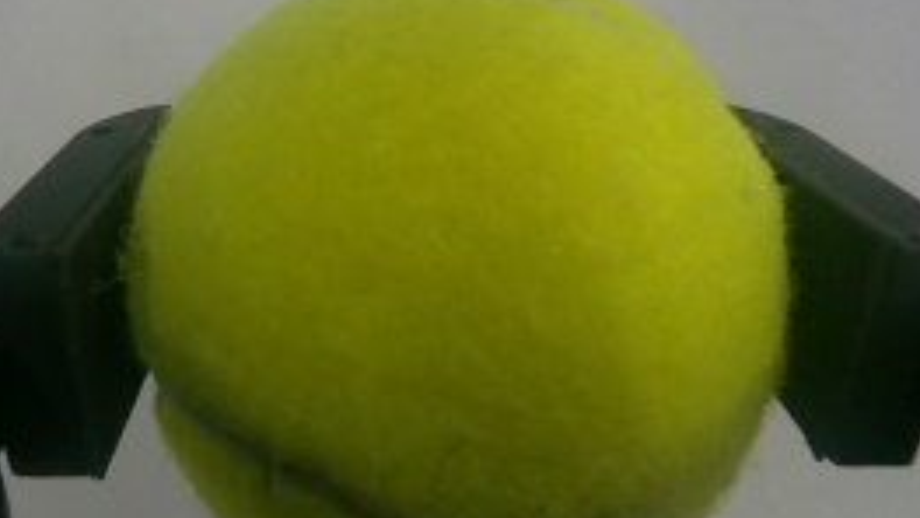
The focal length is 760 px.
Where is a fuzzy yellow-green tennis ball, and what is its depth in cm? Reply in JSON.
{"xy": [460, 257], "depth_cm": 6.4}
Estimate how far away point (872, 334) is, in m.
0.07
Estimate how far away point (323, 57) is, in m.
0.07
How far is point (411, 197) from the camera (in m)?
0.07
